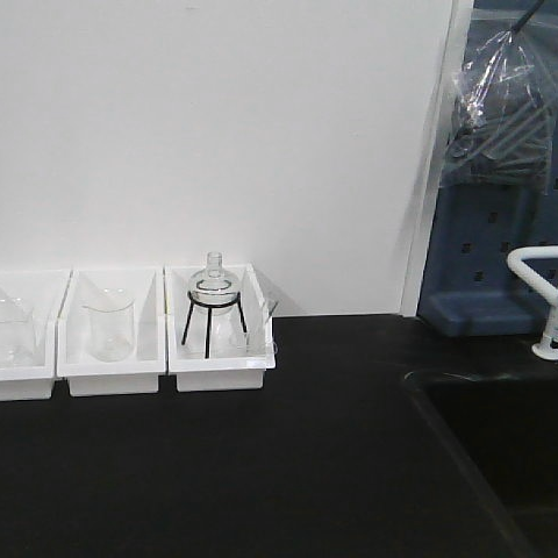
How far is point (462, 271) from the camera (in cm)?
103.2
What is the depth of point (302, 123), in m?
0.923
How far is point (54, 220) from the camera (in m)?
0.952
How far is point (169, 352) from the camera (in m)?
0.829
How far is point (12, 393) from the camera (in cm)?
83.6
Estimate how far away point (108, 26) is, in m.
0.846
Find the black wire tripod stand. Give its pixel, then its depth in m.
(209, 307), 0.866 m
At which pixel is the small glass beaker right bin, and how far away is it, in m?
(259, 326), 0.841 m
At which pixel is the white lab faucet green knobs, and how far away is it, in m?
(542, 287), 0.773 m
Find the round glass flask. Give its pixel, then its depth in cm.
(212, 291), 87.3 cm
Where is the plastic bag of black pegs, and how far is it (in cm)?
(510, 72), 86.3 cm
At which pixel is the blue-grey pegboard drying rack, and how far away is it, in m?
(470, 288), 1.049 m
